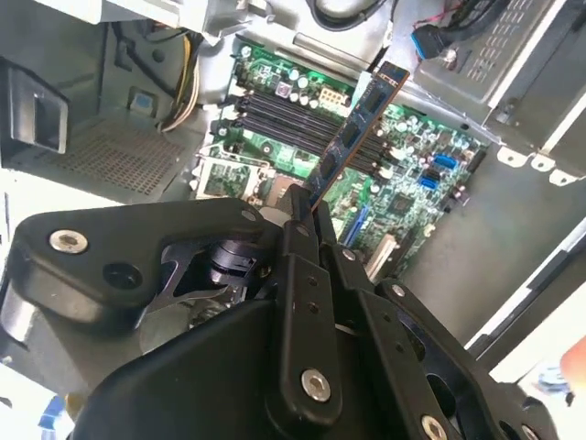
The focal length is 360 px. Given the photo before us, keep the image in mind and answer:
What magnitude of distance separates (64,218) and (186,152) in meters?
0.238

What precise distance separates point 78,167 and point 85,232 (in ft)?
0.598

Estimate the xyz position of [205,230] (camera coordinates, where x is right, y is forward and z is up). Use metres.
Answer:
(-0.023, 0.096, -0.003)

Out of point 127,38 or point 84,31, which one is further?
point 127,38

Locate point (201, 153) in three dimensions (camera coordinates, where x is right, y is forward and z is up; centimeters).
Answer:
(-7.9, 31.8, 5.8)

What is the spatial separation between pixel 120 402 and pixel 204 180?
0.293 meters

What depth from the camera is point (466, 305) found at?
12.06 inches

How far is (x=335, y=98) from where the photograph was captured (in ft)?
1.002

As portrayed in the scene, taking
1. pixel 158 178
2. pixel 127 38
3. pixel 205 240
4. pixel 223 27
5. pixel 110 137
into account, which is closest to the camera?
pixel 205 240

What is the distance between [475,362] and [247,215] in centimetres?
7.7

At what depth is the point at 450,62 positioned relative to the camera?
0.836ft

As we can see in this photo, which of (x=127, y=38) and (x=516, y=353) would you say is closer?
(x=516, y=353)

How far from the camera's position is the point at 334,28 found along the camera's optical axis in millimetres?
295

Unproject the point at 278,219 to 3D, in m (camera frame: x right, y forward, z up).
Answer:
(-0.005, 0.133, 0.000)

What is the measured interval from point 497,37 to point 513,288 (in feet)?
0.565

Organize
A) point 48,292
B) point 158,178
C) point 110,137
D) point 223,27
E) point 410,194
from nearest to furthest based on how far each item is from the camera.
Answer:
point 48,292 → point 223,27 → point 158,178 → point 110,137 → point 410,194

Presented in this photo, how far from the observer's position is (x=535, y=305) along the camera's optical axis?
23.0 centimetres

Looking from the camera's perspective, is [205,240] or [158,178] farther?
[158,178]

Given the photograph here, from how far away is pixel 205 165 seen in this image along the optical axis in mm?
325

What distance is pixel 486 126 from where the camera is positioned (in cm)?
20.0

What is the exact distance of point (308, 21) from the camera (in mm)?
298

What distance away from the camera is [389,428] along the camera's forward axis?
6.5 cm
